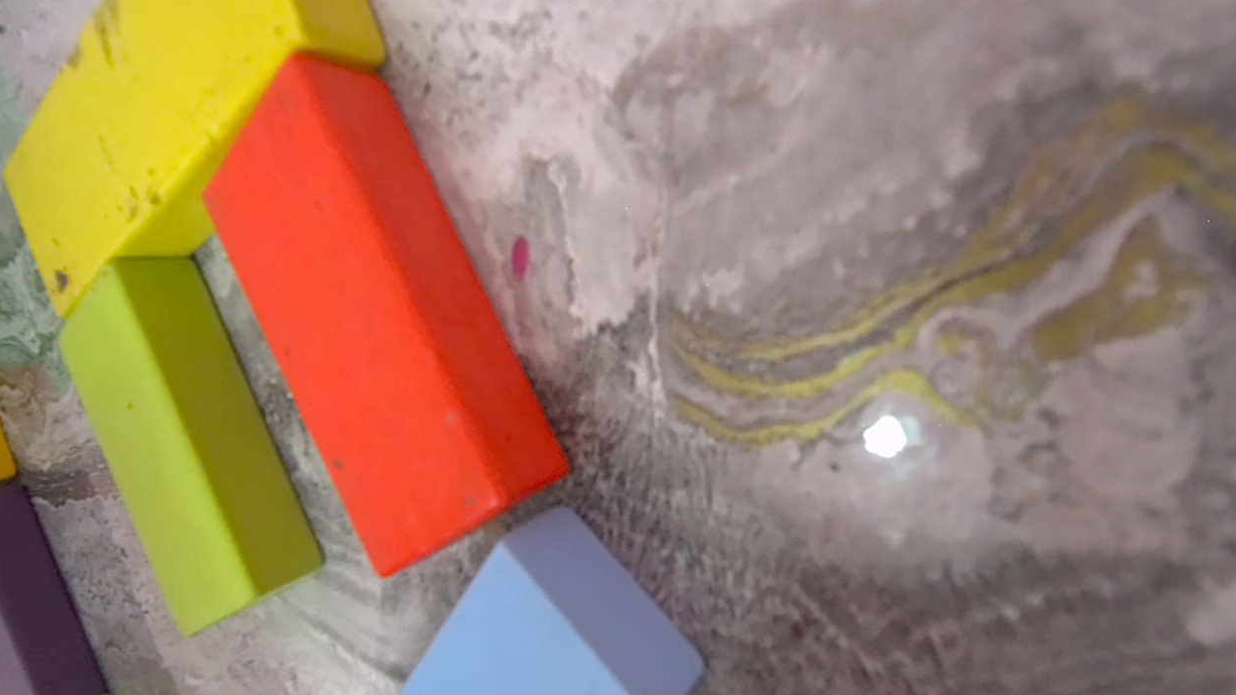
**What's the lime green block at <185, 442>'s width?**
approximately 3.2 cm

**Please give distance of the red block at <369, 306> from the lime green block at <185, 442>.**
approximately 5.5 cm

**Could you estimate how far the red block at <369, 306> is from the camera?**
approximately 8.5 cm

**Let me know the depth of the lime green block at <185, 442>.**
approximately 11.5 cm

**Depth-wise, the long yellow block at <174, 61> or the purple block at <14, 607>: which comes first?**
the long yellow block

